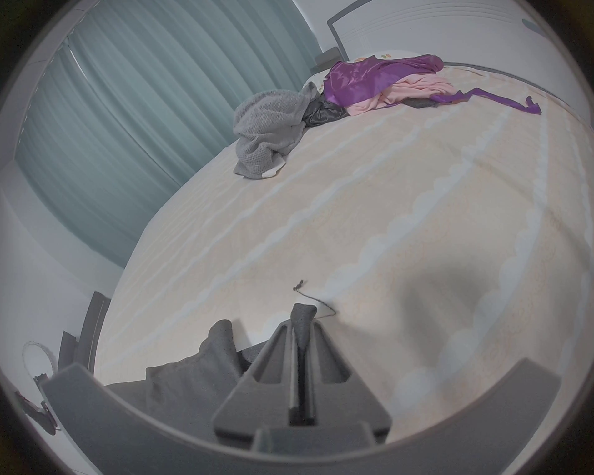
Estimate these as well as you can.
Depth comparison of the point at (364, 273) and the point at (408, 107): the farther is the point at (408, 107).
In this image, the point at (275, 210) is behind the point at (364, 171) by roughly 3.2 centimeters.
The estimated depth of the point at (380, 262) from the camera is 9.9 centimeters.
The point at (155, 174) lies at roughly 112.9 centimeters from the camera.
The point at (244, 105) is at a depth of 28.2 centimeters.
In the real scene, the point at (364, 273) and the point at (364, 171) are separated by 11.2 centimeters, point to point.
